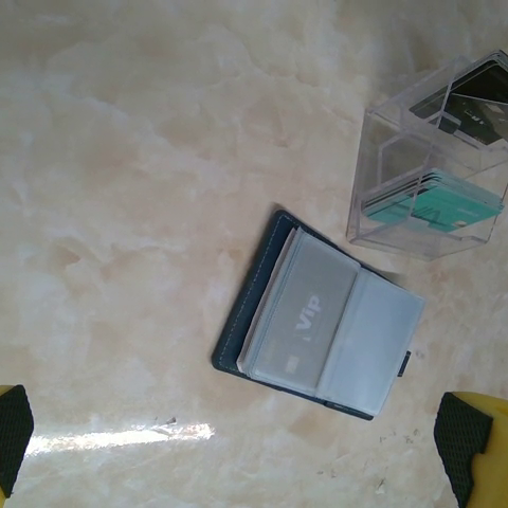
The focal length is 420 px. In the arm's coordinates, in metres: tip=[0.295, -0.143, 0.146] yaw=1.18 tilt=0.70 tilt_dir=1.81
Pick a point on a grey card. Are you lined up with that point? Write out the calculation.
Grey card: at (496, 116)
Going straight down, the gripper lands at: (81, 311)
Offset right in the picture ~ 0.248 m
Offset up in the picture ~ 0.116 m
Picture right, in the arm's axes = (cos(yaw), sin(yaw)) = (cos(1.18), sin(1.18)) = (0.381, 0.925)
Picture up, in the arm's axes = (-sin(yaw), cos(yaw)) = (-0.925, 0.381)
Move = offset right * picture right + offset up * picture up = 0.248 * (0.381, 0.925) + 0.116 * (-0.925, 0.381) = (-0.013, 0.274) m
Target = tip + move = (0.295, -0.143) + (-0.013, 0.274) = (0.282, 0.131) m
Distance to move = sqrt((-0.013)**2 + 0.274**2) = 0.274 m
Lined up (within 0.02 m)? 0.274 >= 0.02, so no
